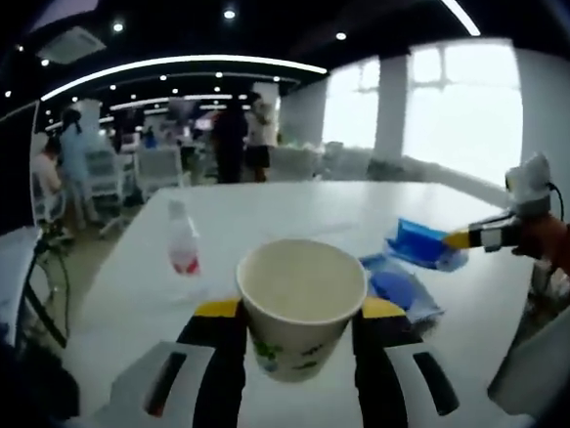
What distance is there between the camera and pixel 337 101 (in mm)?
3788

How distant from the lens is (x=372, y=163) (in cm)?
261.1

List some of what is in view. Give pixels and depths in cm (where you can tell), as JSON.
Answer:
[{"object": "blue plastic packet", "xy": [407, 289], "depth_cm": 33.0}, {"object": "small clear bottle", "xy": [182, 243]}, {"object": "white bench", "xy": [270, 216], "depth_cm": 67.8}, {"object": "white paper cup", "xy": [299, 303]}]

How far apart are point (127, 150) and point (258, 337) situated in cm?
339.5

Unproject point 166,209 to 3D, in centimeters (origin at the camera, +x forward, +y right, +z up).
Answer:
(68.4, -44.1, 1.5)

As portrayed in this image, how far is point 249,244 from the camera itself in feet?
1.652

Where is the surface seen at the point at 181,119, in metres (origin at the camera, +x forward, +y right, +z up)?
(2.629, -1.589, 1.411)

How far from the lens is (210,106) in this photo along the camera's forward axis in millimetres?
5264

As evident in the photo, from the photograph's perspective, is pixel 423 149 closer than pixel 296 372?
No

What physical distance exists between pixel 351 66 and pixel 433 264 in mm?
4340

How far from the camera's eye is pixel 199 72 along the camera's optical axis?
384.8 cm

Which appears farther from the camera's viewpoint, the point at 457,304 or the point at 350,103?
the point at 350,103

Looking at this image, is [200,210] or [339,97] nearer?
[200,210]

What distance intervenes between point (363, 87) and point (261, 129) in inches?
82.89

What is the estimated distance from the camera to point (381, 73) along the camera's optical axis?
8.312 feet

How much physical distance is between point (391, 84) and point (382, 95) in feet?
0.828

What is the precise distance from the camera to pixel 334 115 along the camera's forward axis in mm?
3947

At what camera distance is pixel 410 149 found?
239.2cm
